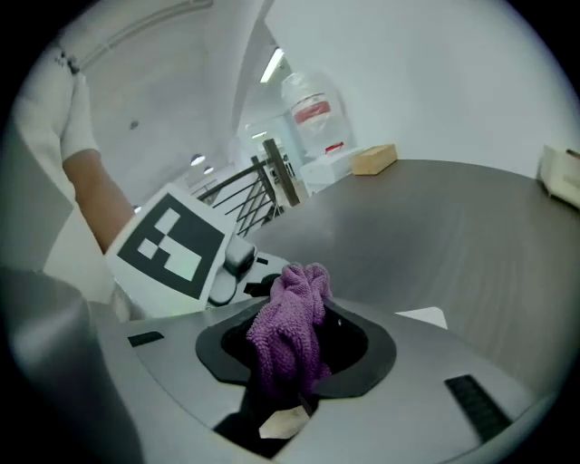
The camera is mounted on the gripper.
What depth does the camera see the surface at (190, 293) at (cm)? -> 6.0 cm
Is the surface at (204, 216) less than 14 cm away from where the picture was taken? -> yep
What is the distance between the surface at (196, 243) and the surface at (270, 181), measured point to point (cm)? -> 208.3 cm
